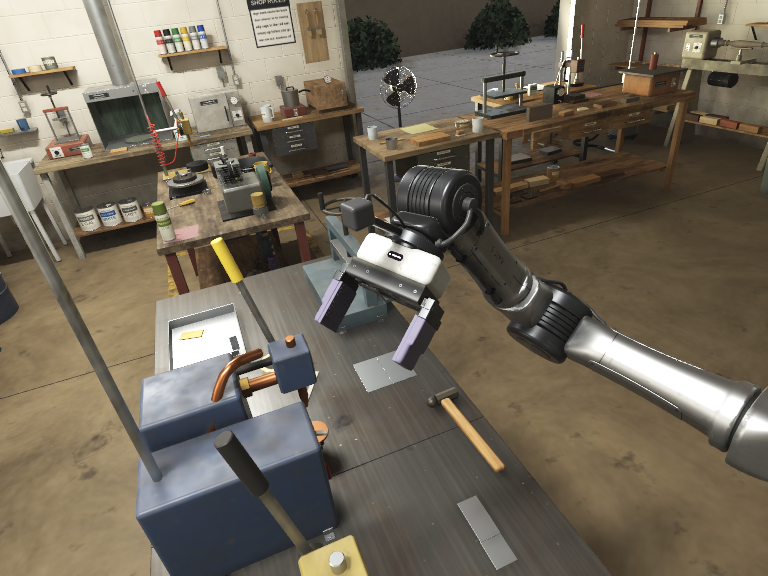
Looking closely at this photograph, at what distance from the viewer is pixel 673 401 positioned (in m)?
0.614

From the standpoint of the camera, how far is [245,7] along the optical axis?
4728mm

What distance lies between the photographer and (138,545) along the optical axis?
6.718 feet

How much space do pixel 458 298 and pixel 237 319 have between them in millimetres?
1951

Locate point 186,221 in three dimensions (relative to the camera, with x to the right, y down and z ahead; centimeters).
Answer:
(-111.0, -37.4, 274.9)

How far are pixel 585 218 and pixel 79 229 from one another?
469.3cm

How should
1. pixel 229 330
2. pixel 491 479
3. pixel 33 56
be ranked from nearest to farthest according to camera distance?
pixel 491 479 < pixel 229 330 < pixel 33 56

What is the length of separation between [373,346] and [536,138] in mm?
2665

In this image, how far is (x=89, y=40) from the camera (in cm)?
440.0

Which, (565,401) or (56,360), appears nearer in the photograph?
(565,401)

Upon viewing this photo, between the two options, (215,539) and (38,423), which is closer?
(215,539)

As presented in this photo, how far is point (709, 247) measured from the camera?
366.2 centimetres

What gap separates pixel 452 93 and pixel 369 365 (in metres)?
9.287

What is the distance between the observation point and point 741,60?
15.699 feet

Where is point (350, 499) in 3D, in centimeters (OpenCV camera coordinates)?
(-7.8, 49.0, 113.3)

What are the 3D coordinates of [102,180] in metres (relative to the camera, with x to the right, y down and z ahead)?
(-2.846, -1.087, 4.944)

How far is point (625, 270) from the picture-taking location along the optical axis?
3.503 metres

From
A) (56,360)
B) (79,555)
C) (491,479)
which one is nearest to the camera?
(491,479)

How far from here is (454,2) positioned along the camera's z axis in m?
15.425

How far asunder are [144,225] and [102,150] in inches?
36.63

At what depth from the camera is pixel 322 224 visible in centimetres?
475.2

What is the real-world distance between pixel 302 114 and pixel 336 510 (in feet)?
14.745

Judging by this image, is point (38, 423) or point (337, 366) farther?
point (38, 423)
